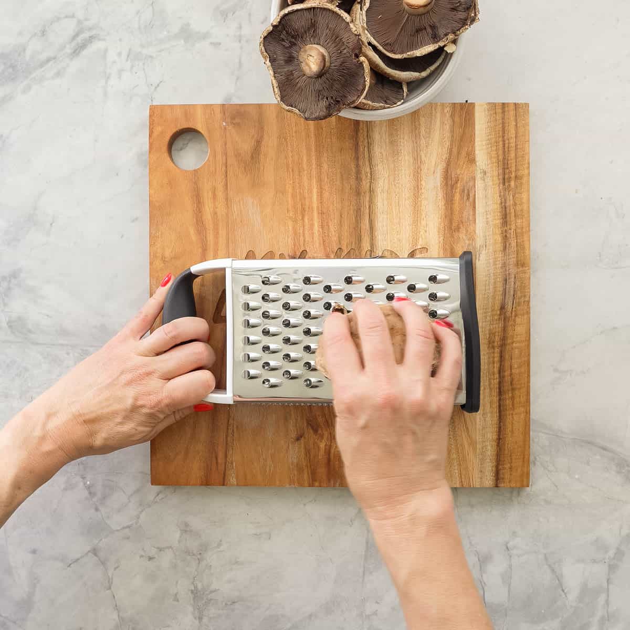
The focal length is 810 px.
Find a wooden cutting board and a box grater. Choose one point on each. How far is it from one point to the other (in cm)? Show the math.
Wooden cutting board: pixel (347, 217), depth: about 71.8 cm
Box grater: pixel (303, 309), depth: about 68.3 cm
Gap in the image plane: about 9.1 cm
Depth gap = 71.8 - 68.3 = 3.5 cm
Distance = sqrt(gap in the image plane^2 + depth gap^2) = sqrt(9.1^2 + 3.5^2) = 9.7 cm
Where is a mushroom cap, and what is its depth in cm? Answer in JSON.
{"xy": [393, 333], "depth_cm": 59.4}
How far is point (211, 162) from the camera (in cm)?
72.4
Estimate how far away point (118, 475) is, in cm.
76.9
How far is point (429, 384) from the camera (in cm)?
55.3
